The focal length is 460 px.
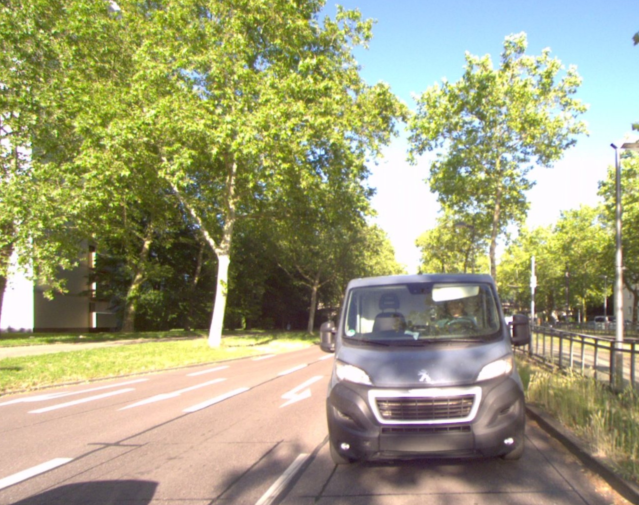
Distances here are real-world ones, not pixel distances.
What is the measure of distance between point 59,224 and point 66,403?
28.9 feet

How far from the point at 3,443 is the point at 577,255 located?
1652 inches

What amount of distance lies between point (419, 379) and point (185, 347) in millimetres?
19810

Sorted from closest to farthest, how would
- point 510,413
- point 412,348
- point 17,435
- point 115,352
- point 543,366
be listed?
1. point 510,413
2. point 412,348
3. point 17,435
4. point 543,366
5. point 115,352

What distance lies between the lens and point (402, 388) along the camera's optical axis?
4.04m

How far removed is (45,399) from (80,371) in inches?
129

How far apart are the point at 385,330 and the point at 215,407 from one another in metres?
5.33

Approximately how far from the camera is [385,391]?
4.09 meters

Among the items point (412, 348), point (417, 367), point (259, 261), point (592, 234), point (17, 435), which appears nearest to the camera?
point (417, 367)

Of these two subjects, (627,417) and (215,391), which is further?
(215,391)

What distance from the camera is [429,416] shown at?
12.4 feet

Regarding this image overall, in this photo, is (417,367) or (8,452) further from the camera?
(8,452)

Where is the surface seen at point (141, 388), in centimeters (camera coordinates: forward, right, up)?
(1339, -482, -382)

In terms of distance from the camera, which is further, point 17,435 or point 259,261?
point 259,261

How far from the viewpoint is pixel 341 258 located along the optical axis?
44.8 metres

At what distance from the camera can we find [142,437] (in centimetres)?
751

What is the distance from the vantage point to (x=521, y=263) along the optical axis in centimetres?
5272

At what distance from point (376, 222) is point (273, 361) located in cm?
2153

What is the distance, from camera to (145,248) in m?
35.8

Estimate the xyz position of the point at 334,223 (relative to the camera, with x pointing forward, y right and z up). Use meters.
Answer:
(24.87, 0.98, 1.49)

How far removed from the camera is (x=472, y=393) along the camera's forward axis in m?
3.87

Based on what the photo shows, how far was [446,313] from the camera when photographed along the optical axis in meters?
5.37

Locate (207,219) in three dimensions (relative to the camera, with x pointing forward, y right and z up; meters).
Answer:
(28.72, -6.17, 1.74)
